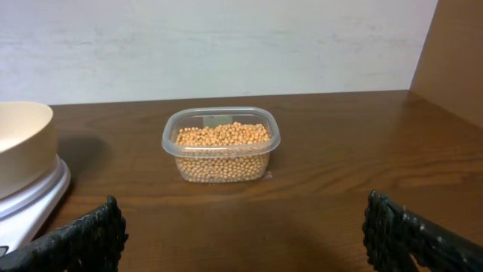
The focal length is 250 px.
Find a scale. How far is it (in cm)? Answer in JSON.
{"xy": [27, 206], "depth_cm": 28.2}
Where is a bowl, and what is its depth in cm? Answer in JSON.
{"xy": [35, 153], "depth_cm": 27.6}
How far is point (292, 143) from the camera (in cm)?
43.7
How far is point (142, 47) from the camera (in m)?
0.535
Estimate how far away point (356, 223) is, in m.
0.291
